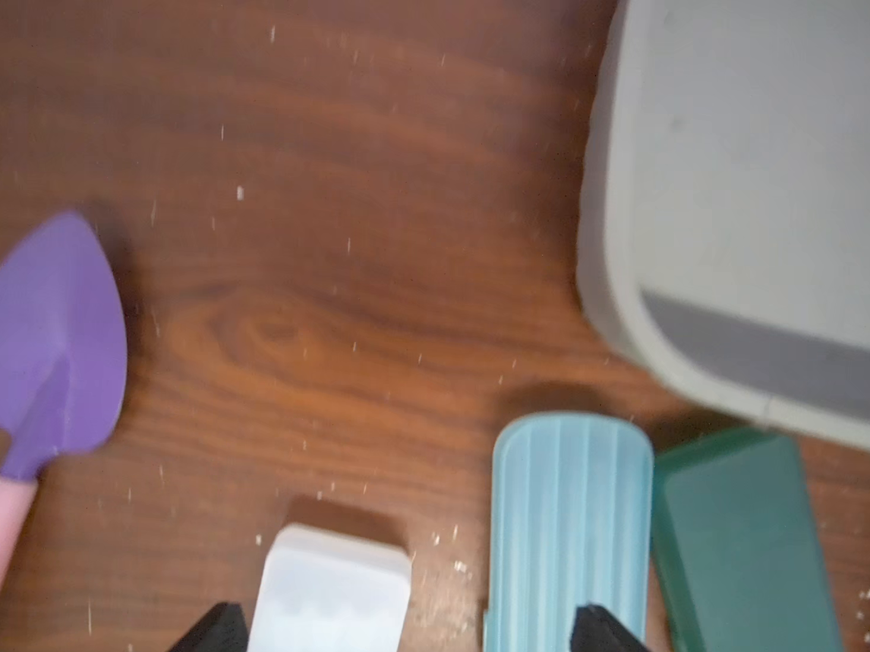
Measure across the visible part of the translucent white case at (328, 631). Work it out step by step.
Physical size ~ 6.9 cm
Opposite edges: (253, 614), (398, 647)
Size in the image = sqrt((398 - 253)**2 + (647 - 614)**2) = 149 px
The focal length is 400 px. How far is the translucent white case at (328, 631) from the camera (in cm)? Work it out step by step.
Distance from the camera = focal length * physical size / size in the image = 400 * 6.9 / 149 = 18.5 cm
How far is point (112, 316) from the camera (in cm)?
18.4
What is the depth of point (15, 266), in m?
0.18
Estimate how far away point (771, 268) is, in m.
0.21
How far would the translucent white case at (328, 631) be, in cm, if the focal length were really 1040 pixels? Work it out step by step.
Distance from the camera = focal length * physical size / size in the image = 1040 * 6.9 / 149 = 48.2 cm
